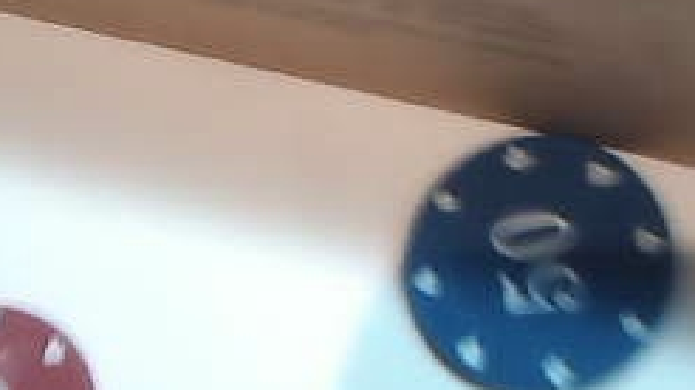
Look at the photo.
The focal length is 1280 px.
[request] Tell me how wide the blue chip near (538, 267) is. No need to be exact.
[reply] 0.04 m
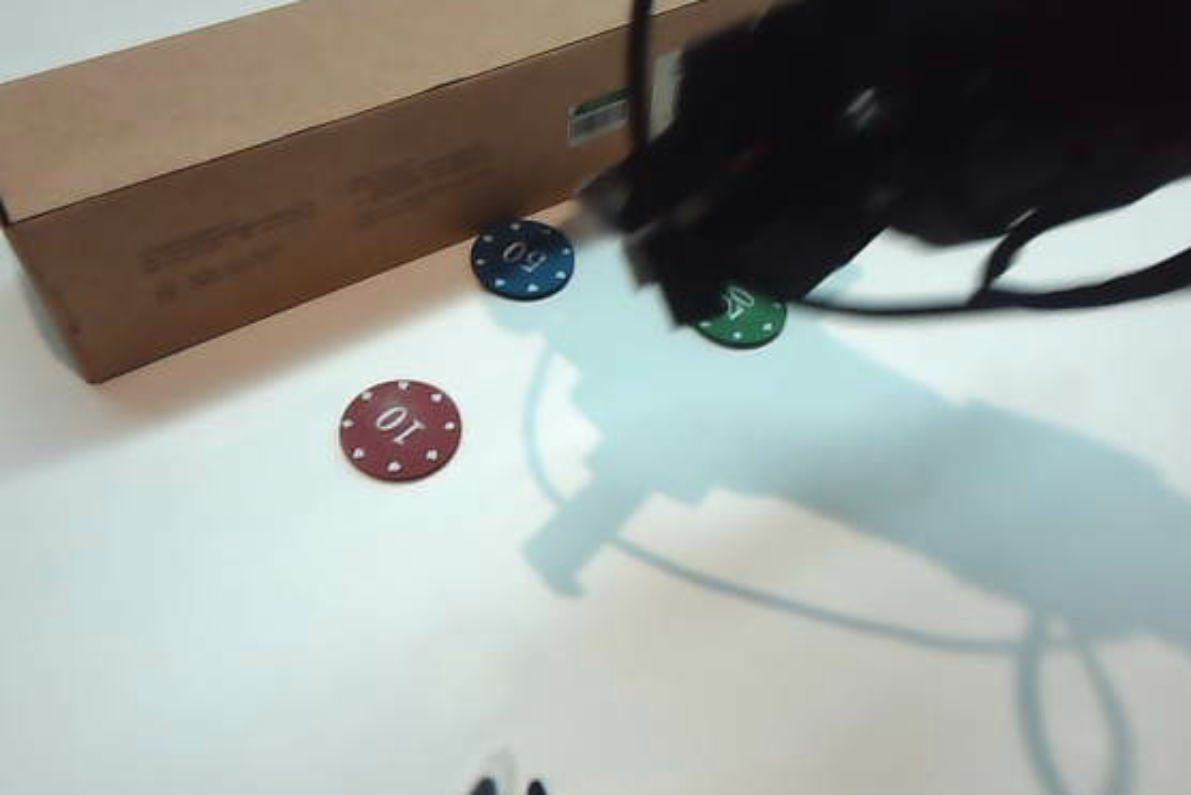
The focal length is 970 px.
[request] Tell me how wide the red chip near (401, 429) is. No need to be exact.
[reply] 0.04 m
